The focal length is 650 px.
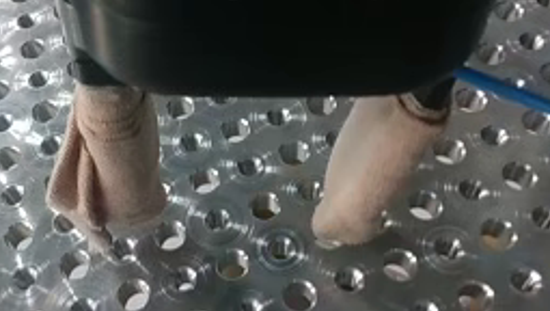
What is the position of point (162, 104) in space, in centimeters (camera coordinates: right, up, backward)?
(-3.6, 1.7, -21.0)

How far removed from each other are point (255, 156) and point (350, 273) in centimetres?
4.5

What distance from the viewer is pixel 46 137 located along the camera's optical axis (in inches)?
8.06

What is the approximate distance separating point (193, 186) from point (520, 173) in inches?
3.71

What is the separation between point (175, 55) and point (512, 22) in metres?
0.168

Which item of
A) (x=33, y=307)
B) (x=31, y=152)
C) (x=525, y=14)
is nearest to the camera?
(x=33, y=307)

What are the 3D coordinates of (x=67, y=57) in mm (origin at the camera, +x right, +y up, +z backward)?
(-72, 34, -222)

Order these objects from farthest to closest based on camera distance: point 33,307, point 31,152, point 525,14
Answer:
point 525,14 → point 31,152 → point 33,307

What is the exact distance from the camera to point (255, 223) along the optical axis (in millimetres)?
187

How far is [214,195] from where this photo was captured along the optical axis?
193mm

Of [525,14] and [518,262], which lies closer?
[518,262]

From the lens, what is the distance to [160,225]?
0.616ft

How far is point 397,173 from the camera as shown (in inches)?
5.71

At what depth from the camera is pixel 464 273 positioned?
0.179m

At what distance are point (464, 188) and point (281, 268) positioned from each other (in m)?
0.057

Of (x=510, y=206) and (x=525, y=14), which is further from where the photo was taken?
(x=525, y=14)

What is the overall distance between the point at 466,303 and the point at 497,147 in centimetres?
4.9

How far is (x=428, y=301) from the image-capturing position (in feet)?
0.575

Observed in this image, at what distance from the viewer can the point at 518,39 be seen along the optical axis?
0.221 meters

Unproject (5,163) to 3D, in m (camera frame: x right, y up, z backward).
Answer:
(-0.085, -0.002, -0.200)

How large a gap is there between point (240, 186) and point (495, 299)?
0.244 feet

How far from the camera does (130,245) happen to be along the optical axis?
18.5cm
